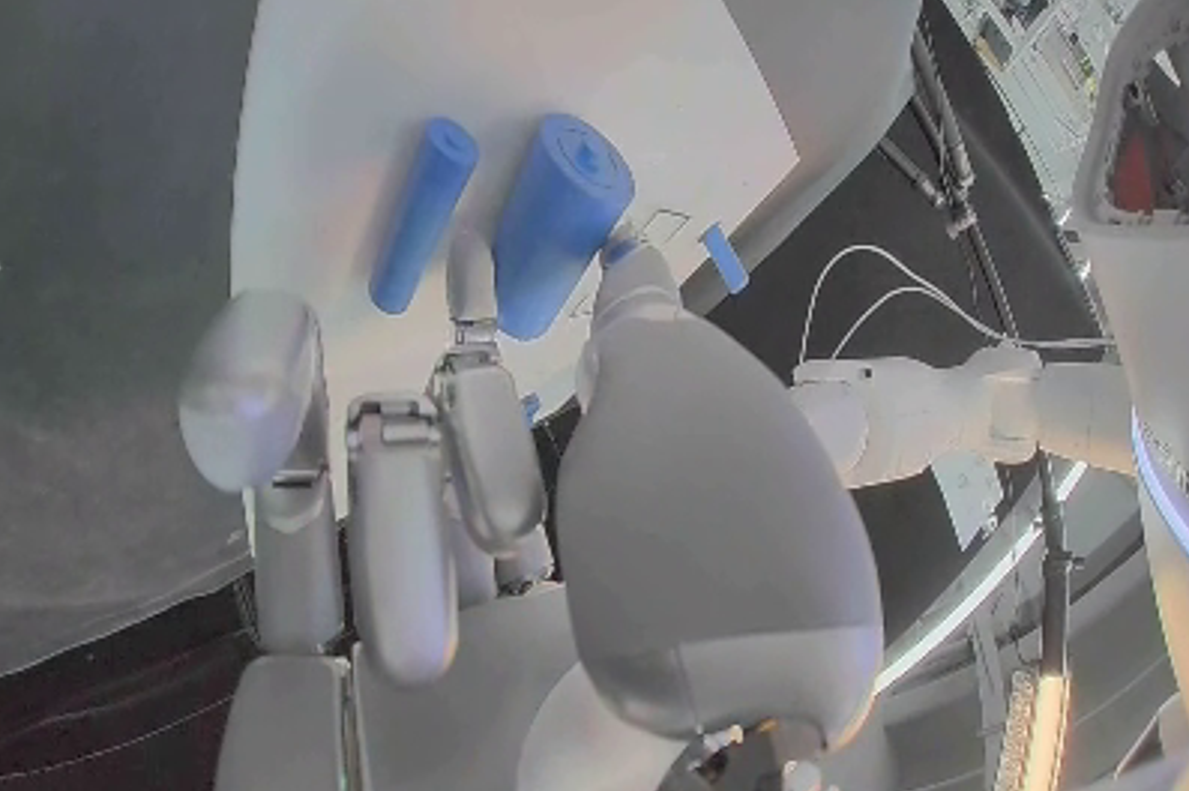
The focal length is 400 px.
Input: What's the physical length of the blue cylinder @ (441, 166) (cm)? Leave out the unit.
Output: 5
